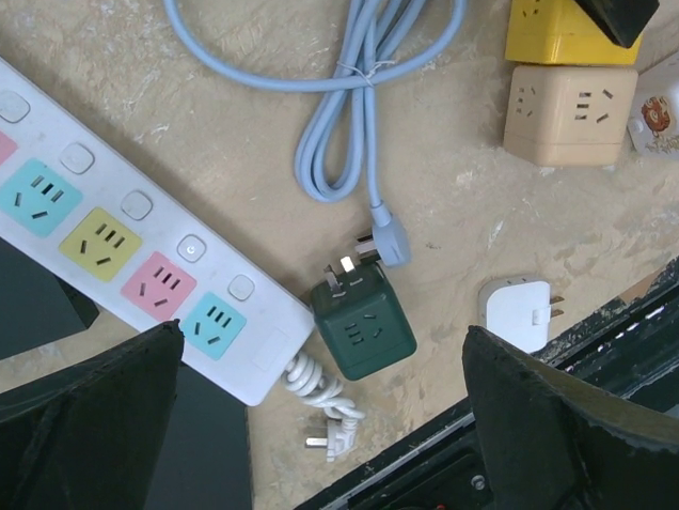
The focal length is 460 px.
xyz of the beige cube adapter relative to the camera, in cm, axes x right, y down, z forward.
(12.8, -8.7, 26.4)
